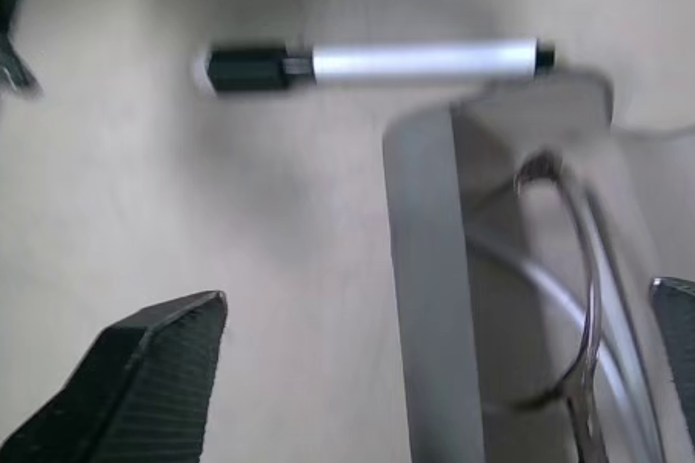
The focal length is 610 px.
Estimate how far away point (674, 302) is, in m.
0.10
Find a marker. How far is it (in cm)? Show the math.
Pixel: (262, 68)
Endpoints: (194, 71), (554, 60)
Apparent span = √((554 - 194)² + (71 - 60)²) = 360 px
Actual span ≈ 11.8 cm
Depth = focal length × actual span / apparent span = 610 × 11.8 / 360 = 20.0 cm
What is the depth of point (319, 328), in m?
0.16
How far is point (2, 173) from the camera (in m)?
0.21
